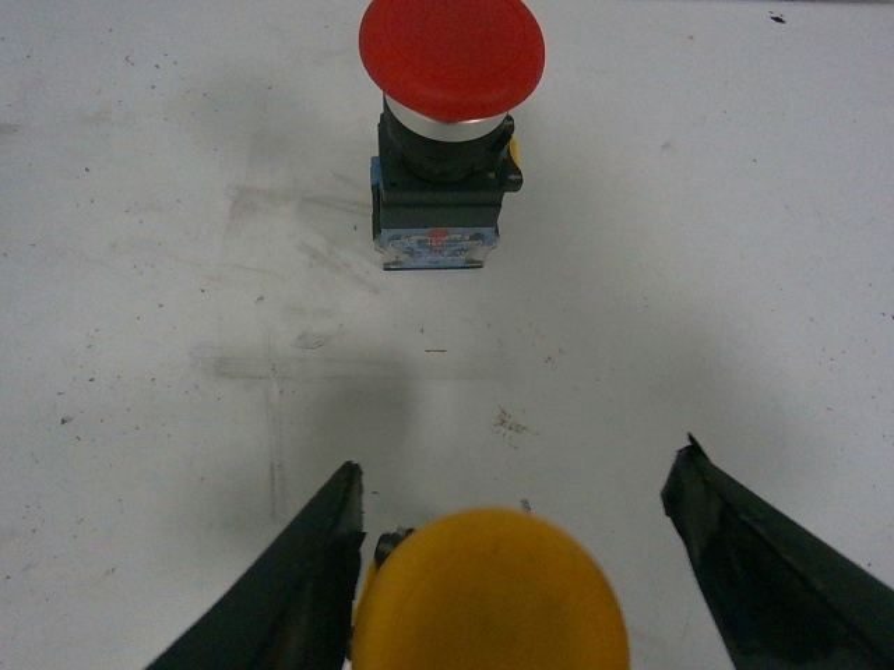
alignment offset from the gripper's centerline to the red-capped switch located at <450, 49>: Left: 8mm / up: 65mm.
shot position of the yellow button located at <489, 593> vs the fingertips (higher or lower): Lower.
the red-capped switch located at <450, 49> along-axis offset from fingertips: 50mm.
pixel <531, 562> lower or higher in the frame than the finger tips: Lower.
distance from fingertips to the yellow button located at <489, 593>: 30mm.
